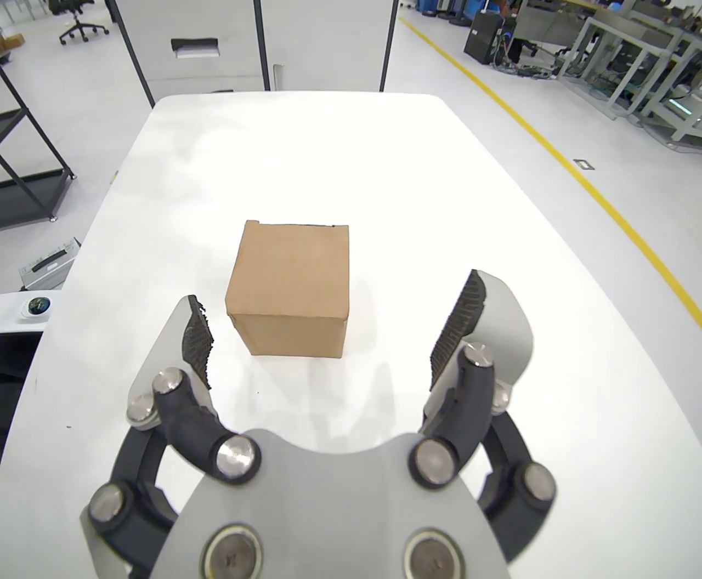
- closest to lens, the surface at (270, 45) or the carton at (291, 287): carton at (291, 287)
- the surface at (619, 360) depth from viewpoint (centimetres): 24.0
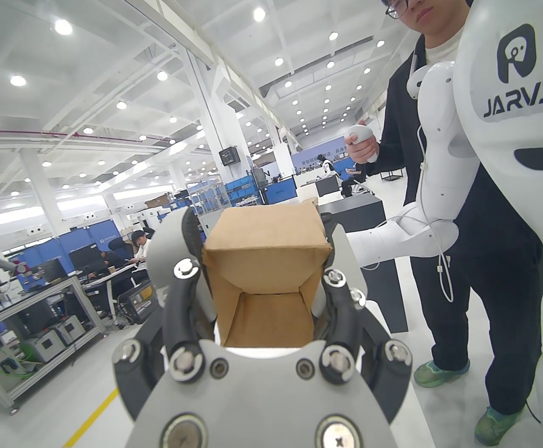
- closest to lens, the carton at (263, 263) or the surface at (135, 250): carton at (263, 263)
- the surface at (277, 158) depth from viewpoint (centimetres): 687.4
